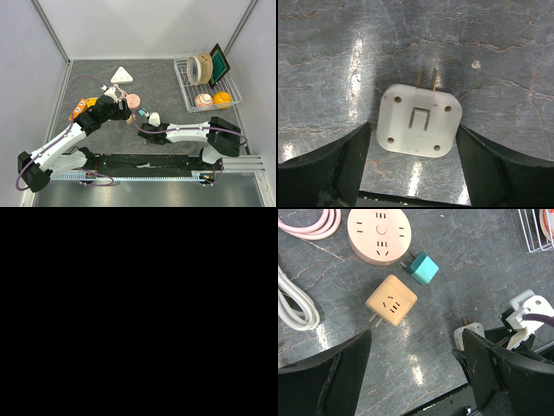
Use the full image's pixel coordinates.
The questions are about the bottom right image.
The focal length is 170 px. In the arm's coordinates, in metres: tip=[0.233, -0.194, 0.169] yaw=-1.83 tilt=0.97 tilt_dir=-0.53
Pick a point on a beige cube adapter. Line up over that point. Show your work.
Beige cube adapter: pixel (391, 300)
Spot straight below the gripper: (384, 326)
Gap right in the picture ≈ 0.000 m
Gap up in the picture ≈ 0.040 m
Picture right, in the arm's axes = (cos(yaw), sin(yaw)) = (cos(-1.83), sin(-1.83)) = (-0.256, -0.967)
Picture up, in the arm's axes = (-sin(yaw), cos(yaw)) = (0.967, -0.256)
Move = gap right × picture right + gap up × picture up = 0.000 × (-0.256, -0.967) + 0.040 × (0.967, -0.256) = (0.039, -0.010) m
New position = tip + move = (0.233, -0.194) + (0.039, -0.010) = (0.272, -0.204) m
Length of the move = √(0.039² + (-0.010)²) = 0.040 m
Lined up already (within 0.02 m)? 0.040 ≥ 0.02, so no
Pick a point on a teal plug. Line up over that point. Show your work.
Teal plug: pixel (423, 268)
Spot straight below the gripper: (384, 326)
Gap right in the picture ≈ 0.062 m
Gap up in the picture ≈ 0.101 m
Picture right, in the arm's axes = (cos(yaw), sin(yaw)) = (cos(-1.83), sin(-1.83)) = (-0.256, -0.967)
Picture up, in the arm's axes = (-sin(yaw), cos(yaw)) = (0.967, -0.256)
Move = gap right × picture right + gap up × picture up = 0.062 × (-0.256, -0.967) + 0.101 × (0.967, -0.256) = (0.082, -0.086) m
New position = tip + move = (0.233, -0.194) + (0.082, -0.086) = (0.315, -0.280) m
Length of the move = √(0.082² + (-0.086)²) = 0.119 m
Lined up already (within 0.02 m)? 0.119 ≥ 0.02, so no
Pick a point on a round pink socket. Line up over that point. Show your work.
Round pink socket: pixel (379, 233)
Spot straight below the gripper: (384, 326)
Gap right in the picture ≈ -0.014 m
Gap up in the picture ≈ 0.148 m
Picture right, in the arm's axes = (cos(yaw), sin(yaw)) = (cos(-1.83), sin(-1.83)) = (-0.256, -0.967)
Picture up, in the arm's axes = (-sin(yaw), cos(yaw)) = (0.967, -0.256)
Move = gap right × picture right + gap up × picture up = -0.014 × (-0.256, -0.967) + 0.148 × (0.967, -0.256) = (0.147, -0.024) m
New position = tip + move = (0.233, -0.194) + (0.147, -0.024) = (0.380, -0.218) m
Length of the move = √(0.147² + (-0.024)²) = 0.149 m
Lined up already (within 0.02 m)? 0.149 ≥ 0.02, so no
